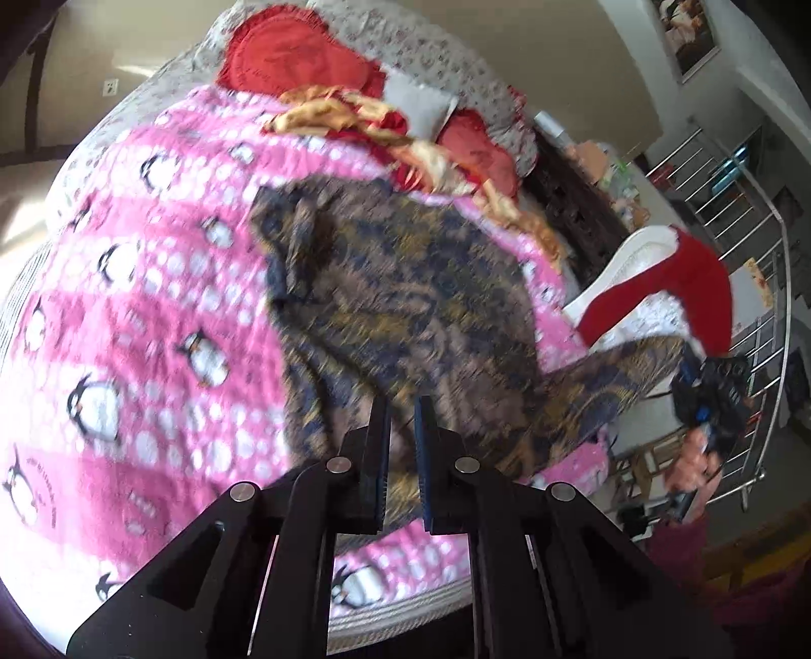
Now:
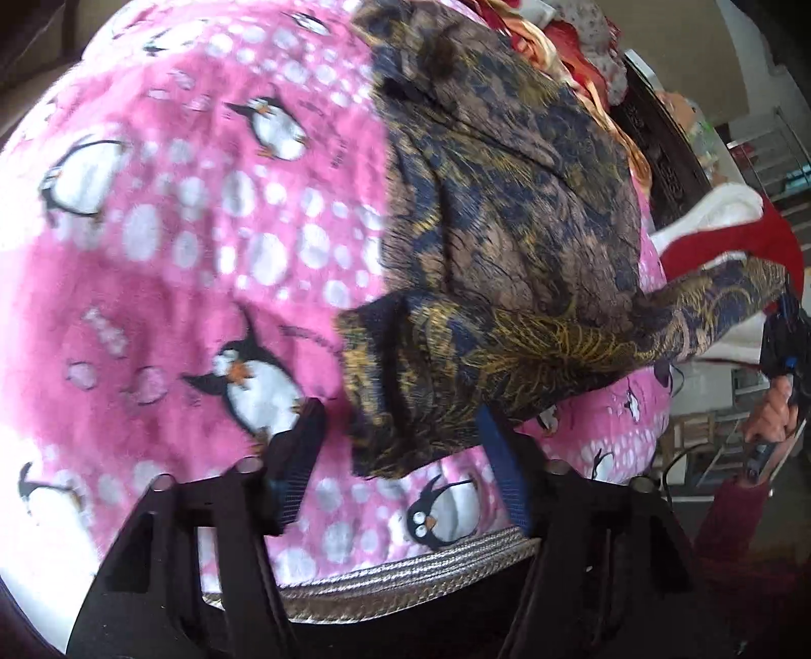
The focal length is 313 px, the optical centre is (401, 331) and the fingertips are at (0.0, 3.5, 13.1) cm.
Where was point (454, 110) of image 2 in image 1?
[332, 300]
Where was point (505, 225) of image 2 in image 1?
[377, 391]
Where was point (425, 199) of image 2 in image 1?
[308, 397]
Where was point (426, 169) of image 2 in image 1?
[308, 371]
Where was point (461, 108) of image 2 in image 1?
[338, 294]
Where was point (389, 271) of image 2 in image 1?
[291, 451]
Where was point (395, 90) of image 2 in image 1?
[282, 303]
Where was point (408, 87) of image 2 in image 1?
[291, 298]
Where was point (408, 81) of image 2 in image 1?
[290, 294]
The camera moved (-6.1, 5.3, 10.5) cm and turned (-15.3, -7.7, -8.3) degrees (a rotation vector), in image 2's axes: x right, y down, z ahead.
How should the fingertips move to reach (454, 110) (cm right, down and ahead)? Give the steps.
Same point in image 1: (332, 300)
Lens distortion: too large to triangulate
Estimated depth ≈ 20.3 cm
Right of the camera ≈ 4.2 cm
Down from the camera ≈ -17.8 cm
From the fingertips = (right, down, depth) - fingertips = (4.2, -17.8, 20.3) - (0.0, 3.5, 13.1) = (4.2, -21.3, 7.2) cm
Between the fingers? no
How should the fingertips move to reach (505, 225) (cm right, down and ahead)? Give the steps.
Same point in image 1: (377, 391)
Lens distortion: too large to triangulate
Estimated depth ≈ 19.8 cm
Right of the camera ≈ 7.2 cm
Down from the camera ≈ -7.3 cm
From the fingertips = (right, down, depth) - fingertips = (7.2, -7.3, 19.8) - (0.0, 3.5, 13.1) = (7.2, -10.8, 6.7) cm
Between the fingers? no
